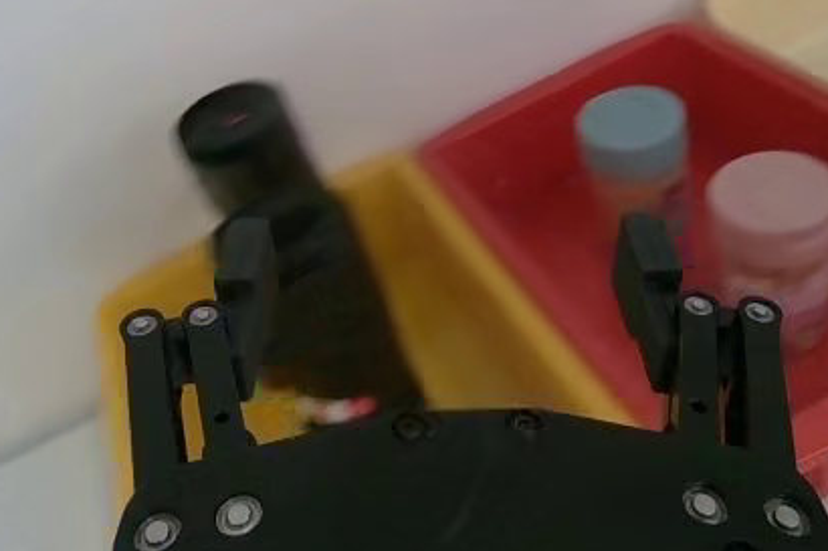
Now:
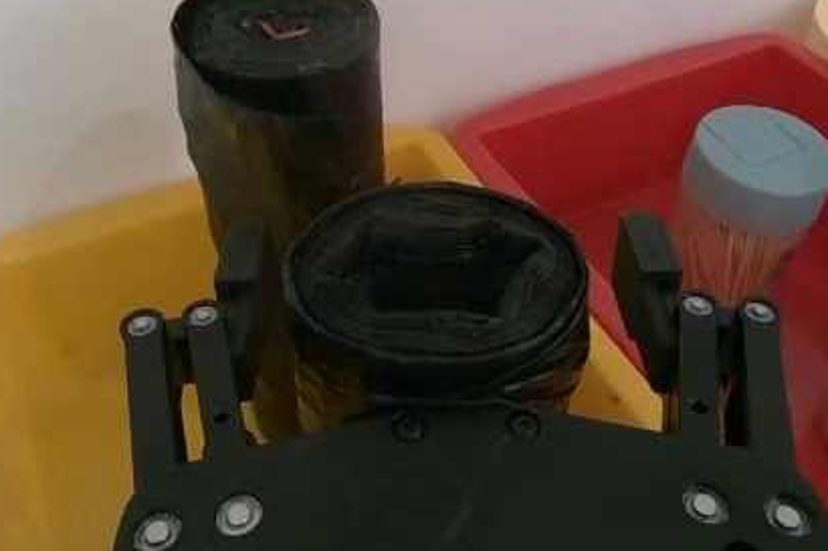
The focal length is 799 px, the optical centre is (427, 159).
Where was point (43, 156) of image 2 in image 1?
[149, 220]
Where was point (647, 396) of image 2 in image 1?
[521, 301]
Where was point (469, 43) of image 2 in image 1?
[423, 87]
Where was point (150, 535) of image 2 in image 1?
on the gripper
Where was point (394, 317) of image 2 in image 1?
moved
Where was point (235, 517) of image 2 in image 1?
on the gripper
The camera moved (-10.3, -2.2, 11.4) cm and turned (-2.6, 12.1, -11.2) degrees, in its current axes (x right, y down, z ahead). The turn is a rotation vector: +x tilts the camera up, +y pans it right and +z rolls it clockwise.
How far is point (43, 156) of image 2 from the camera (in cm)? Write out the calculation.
Match in image 1: (149, 220)
Lens distortion: small
Corrected for the turn = (149, 220) rotated by (2.6, -12.1, 11.2) degrees = (-61, 110)
Shift in x = -61 - 43 = -104 px
Pixels from centre = -61 - 427 = -488 px
Depth = (focal length × move right - pixels from centre × move ahead) / shift = (799 × (-10.3) - (-488) × 11.4) / (-104) = (-8229.7 - (-5563.2)) / (-104) = -2666.5 / (-104) = 25.6 cm
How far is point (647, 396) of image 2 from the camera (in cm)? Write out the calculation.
Match in image 1: (521, 301)
Lens distortion: small
Corrected for the turn = (521, 301) rotated by (2.6, -12.1, 11.2) degrees = (327, 263)
Shift in x = 327 - 647 = -320 px
Pixels from centre = 327 - 427 = -100 px
Depth = (focal length × move right - pixels from centre × move ahead) / shift = (799 × (-10.3) - (-100) × 11.4) / (-320) = (-8229.7 - (-1140)) / (-320) = -7089.7 / (-320) = 22.2 cm
